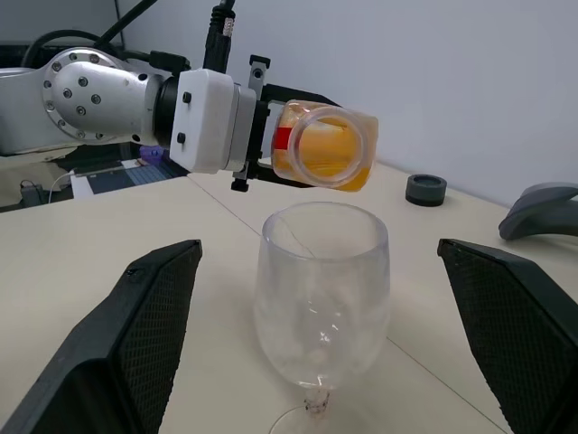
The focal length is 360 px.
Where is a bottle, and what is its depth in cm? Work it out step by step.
Location: (323, 144)
Endpoints: (275, 134), (374, 158)
Size in pixels = sqrt((374 - 275)**2 + (158 - 134)**2) = 102 px
Physical size ~ 5.6 cm
Distance from the camera = focal length * physical size / size in pixels = 360 * 5.6 / 102 = 19.8 cm
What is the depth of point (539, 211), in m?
0.48
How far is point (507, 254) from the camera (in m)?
0.08
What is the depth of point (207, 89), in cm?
18.6
